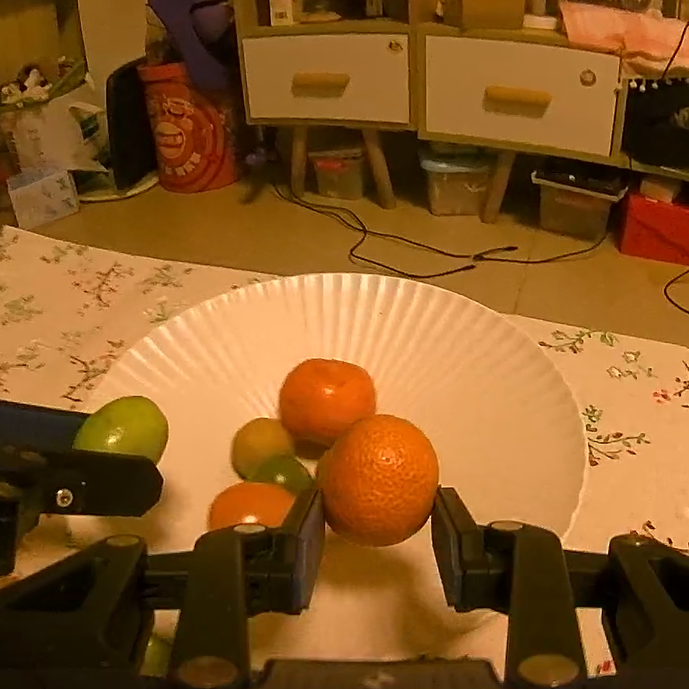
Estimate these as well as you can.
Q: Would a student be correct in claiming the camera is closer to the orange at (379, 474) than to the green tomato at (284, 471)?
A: yes
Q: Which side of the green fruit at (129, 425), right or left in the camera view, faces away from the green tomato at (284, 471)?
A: left
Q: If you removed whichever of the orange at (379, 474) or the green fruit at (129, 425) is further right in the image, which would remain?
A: the green fruit
